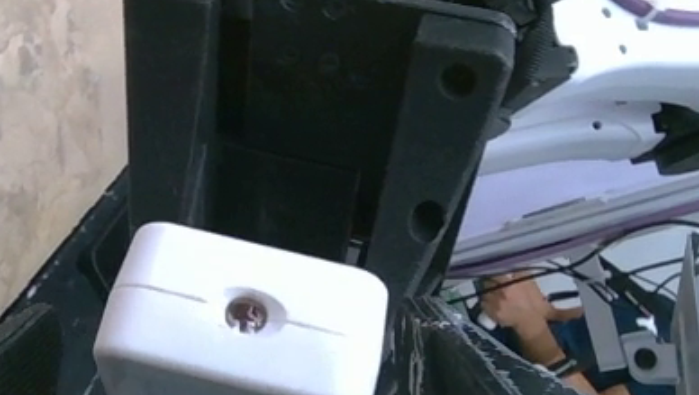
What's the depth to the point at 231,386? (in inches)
3.6 in

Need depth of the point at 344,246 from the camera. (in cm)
21.2 cm

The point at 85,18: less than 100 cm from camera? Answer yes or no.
yes

